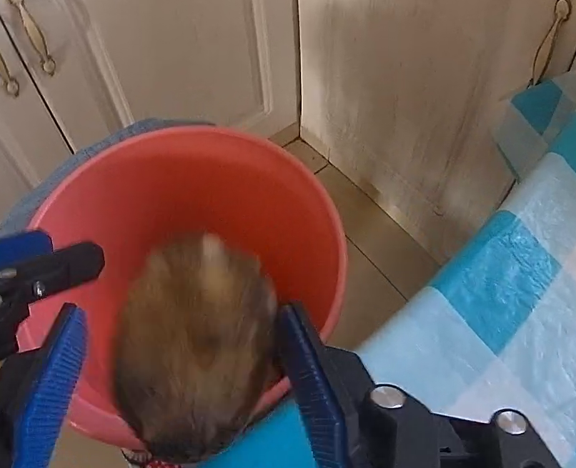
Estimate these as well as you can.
**So how far away from us is the spot at column 472, row 319 in this picture in inches?**
6.3 inches.

**What's the straight distance from the spot at column 472, row 319 over to the spot at column 207, row 97 in inches?**
23.4 inches.

**How far does the camera sit from the spot at column 207, row 97 in inches?**
26.1 inches.

**Depth estimate for the spot at column 96, row 299, please. Answer in inches.**
14.3 inches.

**What's the straight distance from the spot at column 391, row 407 over to the spot at column 261, row 23 in inches?**
25.8 inches.

**From the viewpoint of this shot, is the spot at column 199, row 173 under 6 inches away?**
No.

**closest to cam between the spot at column 380, row 221 and the spot at column 391, row 407?**
The spot at column 391, row 407.

**So how far away from us is the spot at column 261, row 23 in this picture in inches?**
24.6 inches.

